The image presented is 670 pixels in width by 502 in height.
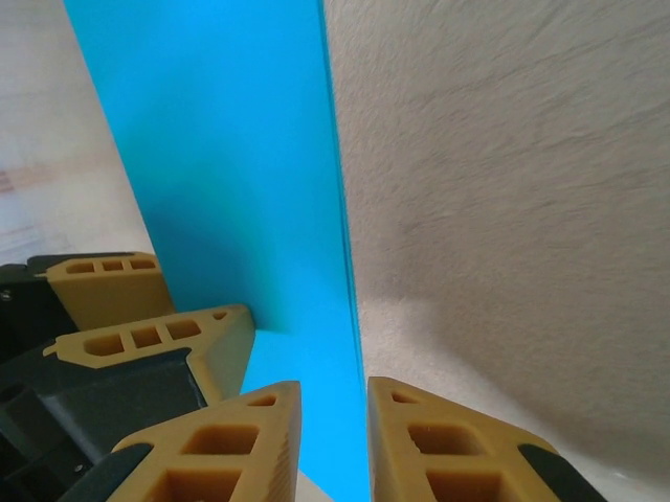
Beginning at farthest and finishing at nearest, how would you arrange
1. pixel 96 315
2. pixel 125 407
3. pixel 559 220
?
pixel 96 315 → pixel 125 407 → pixel 559 220

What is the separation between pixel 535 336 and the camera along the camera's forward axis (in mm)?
78

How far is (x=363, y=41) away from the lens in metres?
0.081

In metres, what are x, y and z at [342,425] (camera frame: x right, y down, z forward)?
(0.004, 0.062, 0.143)

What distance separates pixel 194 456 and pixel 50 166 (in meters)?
0.364

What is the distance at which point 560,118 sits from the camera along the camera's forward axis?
61mm

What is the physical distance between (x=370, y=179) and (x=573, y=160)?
4.2 centimetres

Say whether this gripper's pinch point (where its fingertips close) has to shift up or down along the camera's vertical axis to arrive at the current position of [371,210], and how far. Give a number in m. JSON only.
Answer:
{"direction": "up", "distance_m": 0.043}

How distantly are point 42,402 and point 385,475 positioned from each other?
8.9 cm

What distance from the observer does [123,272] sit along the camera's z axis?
0.555 ft

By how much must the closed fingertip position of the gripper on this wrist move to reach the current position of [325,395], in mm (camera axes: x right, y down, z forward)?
(-3, 18, 50)

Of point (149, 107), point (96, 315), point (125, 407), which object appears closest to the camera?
point (125, 407)

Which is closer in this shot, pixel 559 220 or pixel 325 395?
pixel 559 220

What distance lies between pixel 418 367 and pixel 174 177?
102 millimetres

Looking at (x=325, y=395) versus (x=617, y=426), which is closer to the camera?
(x=617, y=426)

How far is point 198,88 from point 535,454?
120 mm

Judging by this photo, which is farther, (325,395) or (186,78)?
(325,395)

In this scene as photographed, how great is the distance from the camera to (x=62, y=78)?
0.225 m

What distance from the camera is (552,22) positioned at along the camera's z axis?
0.057 m

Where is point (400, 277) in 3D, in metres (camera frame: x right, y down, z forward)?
(0.016, 0.007, 0.098)

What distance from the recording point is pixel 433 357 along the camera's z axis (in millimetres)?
100

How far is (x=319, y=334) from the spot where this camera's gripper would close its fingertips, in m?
0.039

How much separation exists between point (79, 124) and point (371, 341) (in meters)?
0.220

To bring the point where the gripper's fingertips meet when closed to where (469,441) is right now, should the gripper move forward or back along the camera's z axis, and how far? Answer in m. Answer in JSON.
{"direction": "back", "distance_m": 0.025}

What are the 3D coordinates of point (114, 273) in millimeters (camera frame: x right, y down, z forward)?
(-89, 10, 167)

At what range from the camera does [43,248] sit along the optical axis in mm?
586

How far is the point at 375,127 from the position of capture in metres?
0.086
